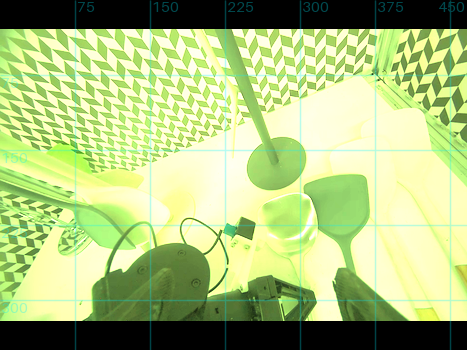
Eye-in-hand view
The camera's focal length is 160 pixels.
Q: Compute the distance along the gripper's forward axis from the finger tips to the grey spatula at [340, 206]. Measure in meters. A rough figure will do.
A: 0.15m
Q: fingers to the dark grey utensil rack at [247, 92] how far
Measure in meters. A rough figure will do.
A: 0.22m
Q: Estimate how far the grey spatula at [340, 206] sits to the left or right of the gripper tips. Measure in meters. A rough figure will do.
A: right by 0.16m
